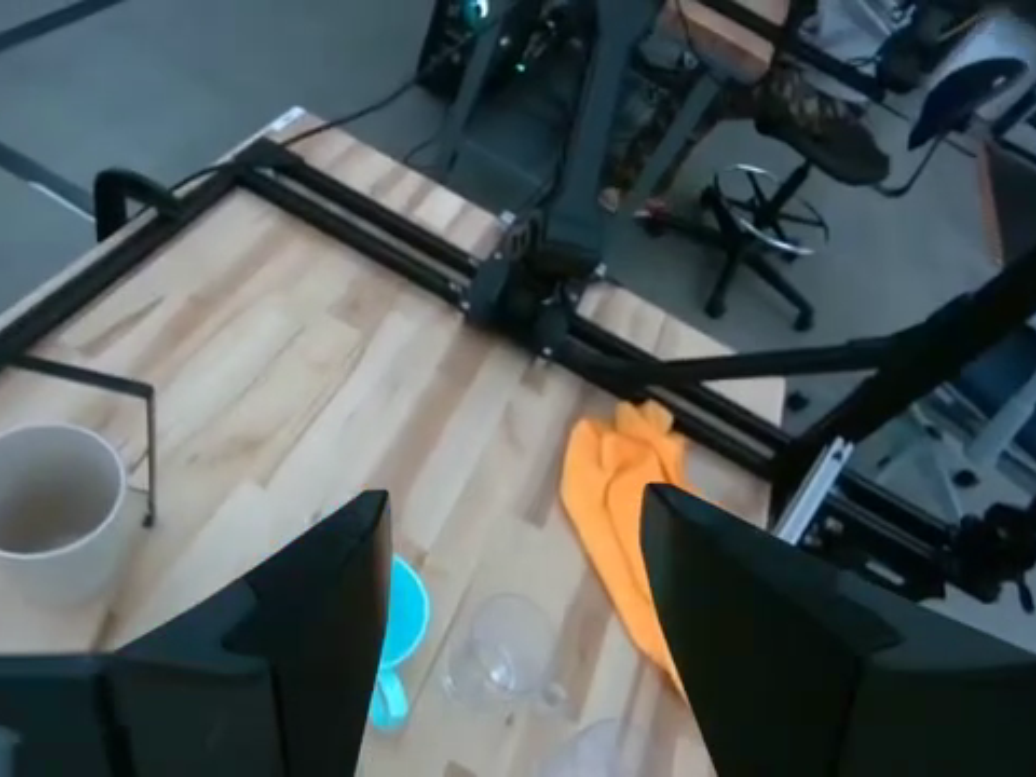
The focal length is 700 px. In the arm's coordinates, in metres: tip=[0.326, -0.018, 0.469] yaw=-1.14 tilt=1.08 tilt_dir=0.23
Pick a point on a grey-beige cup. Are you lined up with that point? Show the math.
Grey-beige cup: at (37, 508)
Spot straight below the gripper: below the picture
Gap right in the picture ≈ -0.158 m
Gap up in the picture ≈ 0.174 m
Picture right, in the arm's axes = (cos(yaw), sin(yaw)) = (cos(-1.14), sin(-1.14)) = (0.418, -0.909)
Picture up, in the arm's axes = (-sin(yaw), cos(yaw)) = (0.909, 0.418)
Move = gap right × picture right + gap up × picture up = -0.158 × (0.418, -0.909) + 0.174 × (0.909, 0.418) = (0.092, 0.216) m
New position = tip + move = (0.326, -0.018) + (0.092, 0.216) = (0.418, 0.198) m
Distance to move = √(0.092² + 0.216²) = 0.235 m
Lined up (within 0.02 m)? 0.235 ≥ 0.02, so no
